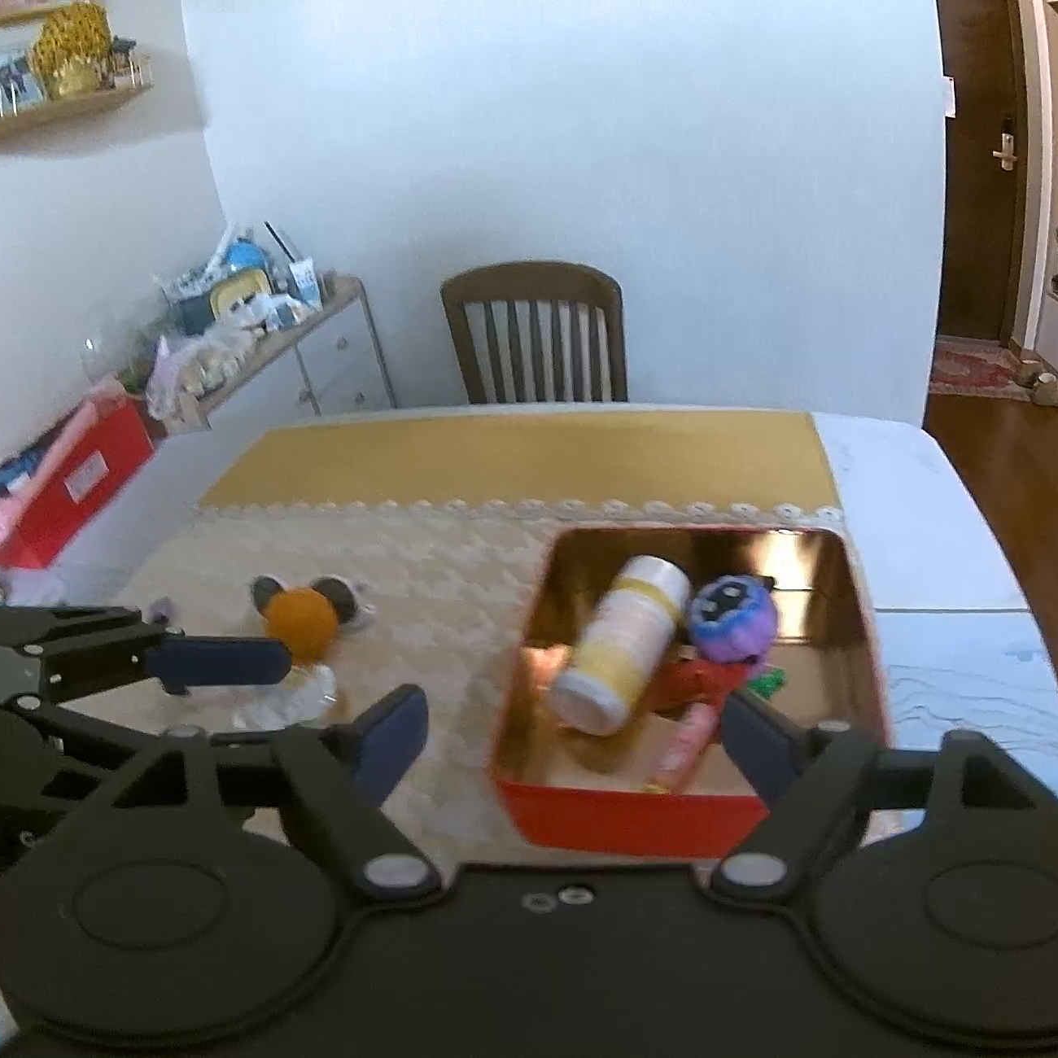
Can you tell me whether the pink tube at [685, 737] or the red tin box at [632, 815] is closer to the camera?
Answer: The red tin box
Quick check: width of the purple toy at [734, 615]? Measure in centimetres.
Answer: Around 5.1 centimetres
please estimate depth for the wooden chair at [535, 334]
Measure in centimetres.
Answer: Around 121.5 centimetres
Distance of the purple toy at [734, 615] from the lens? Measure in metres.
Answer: Around 0.316 metres
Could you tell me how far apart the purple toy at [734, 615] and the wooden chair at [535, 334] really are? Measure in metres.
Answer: Around 1.041 metres
